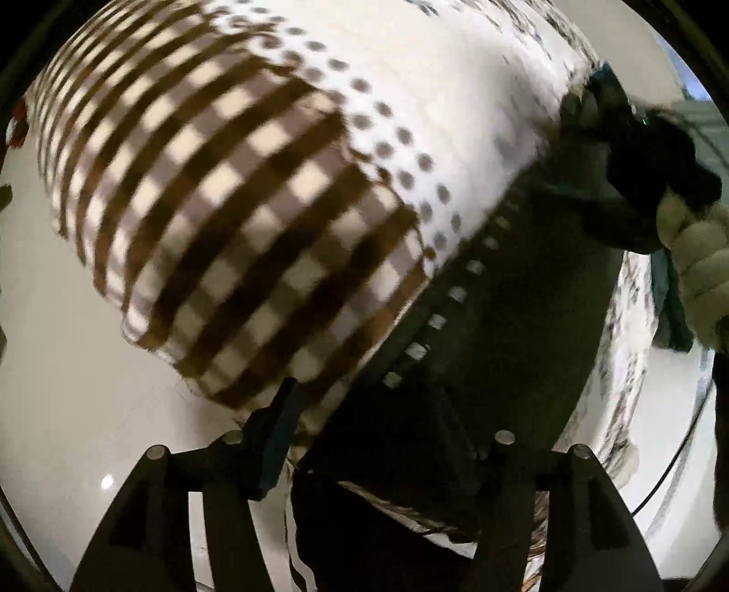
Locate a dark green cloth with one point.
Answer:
[670,310]

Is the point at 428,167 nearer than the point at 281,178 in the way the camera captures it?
No

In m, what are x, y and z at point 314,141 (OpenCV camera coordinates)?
(-0.042, -0.128, 0.186)

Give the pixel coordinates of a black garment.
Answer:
(524, 319)

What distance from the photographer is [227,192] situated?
16.8cm

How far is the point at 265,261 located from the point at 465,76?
1.036ft

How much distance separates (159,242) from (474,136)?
12.51 inches

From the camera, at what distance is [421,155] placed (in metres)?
0.23

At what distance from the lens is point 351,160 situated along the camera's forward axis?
20.1cm

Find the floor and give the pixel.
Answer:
(69, 410)

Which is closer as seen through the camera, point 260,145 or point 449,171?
point 260,145

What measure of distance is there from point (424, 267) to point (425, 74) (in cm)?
21.4

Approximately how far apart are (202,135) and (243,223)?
0.262 feet

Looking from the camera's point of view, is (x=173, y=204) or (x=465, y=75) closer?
(x=173, y=204)

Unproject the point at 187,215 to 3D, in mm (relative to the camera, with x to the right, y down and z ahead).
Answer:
(-128, -65, 160)

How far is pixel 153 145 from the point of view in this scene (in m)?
0.14

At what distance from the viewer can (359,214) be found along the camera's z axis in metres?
0.21

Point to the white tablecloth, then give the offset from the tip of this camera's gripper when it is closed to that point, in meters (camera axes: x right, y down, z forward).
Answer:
(410, 68), offset (0.043, -0.281, 0.078)

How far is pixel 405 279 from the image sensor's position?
0.24m

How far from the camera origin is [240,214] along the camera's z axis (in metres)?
0.17

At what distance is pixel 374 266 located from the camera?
22.2 centimetres
